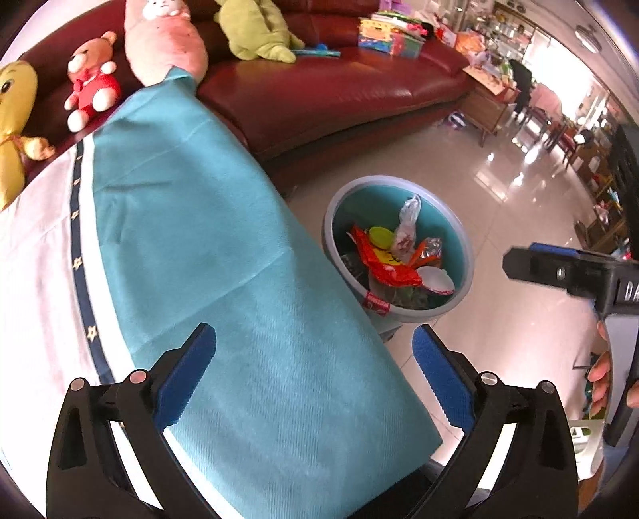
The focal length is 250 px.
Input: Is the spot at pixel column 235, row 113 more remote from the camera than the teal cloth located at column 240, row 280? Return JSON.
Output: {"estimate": true}
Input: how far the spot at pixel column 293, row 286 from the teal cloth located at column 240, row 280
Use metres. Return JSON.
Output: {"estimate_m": 0.044}
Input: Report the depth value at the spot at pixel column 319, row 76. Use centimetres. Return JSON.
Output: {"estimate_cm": 58.2}
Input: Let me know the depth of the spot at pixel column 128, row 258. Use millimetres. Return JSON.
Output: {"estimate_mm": 191}
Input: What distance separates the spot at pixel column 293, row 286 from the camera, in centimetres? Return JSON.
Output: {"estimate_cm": 19.6}
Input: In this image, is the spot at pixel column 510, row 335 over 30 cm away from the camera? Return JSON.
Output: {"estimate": true}
